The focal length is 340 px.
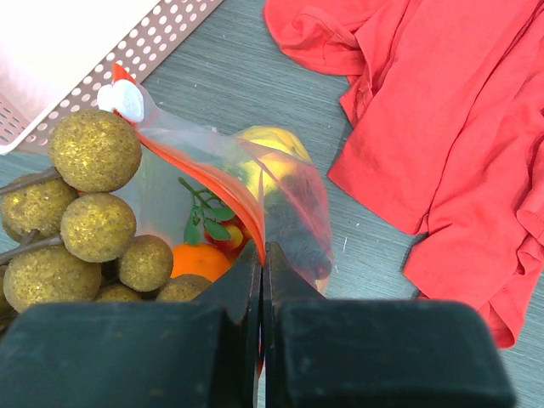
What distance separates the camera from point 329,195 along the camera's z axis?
35.2 cm

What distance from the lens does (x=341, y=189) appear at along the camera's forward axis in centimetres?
35.1

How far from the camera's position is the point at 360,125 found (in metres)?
0.323

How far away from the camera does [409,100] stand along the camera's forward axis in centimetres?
32.0

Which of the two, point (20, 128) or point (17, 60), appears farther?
point (17, 60)

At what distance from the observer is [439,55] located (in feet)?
1.030

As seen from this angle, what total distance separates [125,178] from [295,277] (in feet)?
0.208

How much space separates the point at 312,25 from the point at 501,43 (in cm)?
18.0

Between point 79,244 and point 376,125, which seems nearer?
point 79,244

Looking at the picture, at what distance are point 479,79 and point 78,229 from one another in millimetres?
371

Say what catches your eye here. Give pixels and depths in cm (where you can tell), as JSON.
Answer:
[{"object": "yellow fruit", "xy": [270, 144]}, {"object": "white slider", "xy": [121, 100], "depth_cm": 11.8}]

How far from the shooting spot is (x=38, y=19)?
0.377 metres

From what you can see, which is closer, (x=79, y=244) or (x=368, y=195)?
(x=79, y=244)

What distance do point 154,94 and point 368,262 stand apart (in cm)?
29.3

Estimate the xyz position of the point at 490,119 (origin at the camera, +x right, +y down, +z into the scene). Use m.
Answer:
(0.215, -0.086, 0.319)

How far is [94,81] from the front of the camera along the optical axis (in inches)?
11.96

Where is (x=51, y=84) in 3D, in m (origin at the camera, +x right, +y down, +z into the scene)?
(-0.244, -0.139, 0.372)

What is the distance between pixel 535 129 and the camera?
0.321 metres
